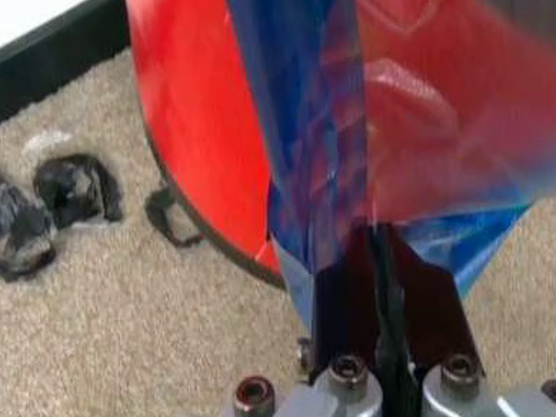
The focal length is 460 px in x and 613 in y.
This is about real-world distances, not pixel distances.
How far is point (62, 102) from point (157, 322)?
19.4 centimetres

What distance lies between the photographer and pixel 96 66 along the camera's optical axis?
1.571 ft

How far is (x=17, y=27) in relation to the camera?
428 millimetres

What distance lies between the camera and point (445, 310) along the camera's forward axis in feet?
0.352

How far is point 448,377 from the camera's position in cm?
8.5

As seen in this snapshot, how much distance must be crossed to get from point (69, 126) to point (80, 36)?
62mm

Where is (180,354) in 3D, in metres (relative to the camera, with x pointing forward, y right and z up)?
(0.376, -0.076, -0.088)

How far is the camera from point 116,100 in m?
0.465

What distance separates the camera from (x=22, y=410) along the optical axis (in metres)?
0.367

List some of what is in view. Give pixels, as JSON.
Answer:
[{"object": "blue rim band", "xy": [296, 124]}]

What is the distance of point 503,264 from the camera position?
0.382 metres

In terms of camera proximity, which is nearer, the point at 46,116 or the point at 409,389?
the point at 409,389

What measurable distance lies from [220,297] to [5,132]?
0.236m

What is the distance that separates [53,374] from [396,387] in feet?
1.150

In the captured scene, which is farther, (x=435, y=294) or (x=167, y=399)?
(x=167, y=399)

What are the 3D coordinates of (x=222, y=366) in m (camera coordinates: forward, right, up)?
(0.370, -0.043, -0.094)

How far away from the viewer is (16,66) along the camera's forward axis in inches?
17.28
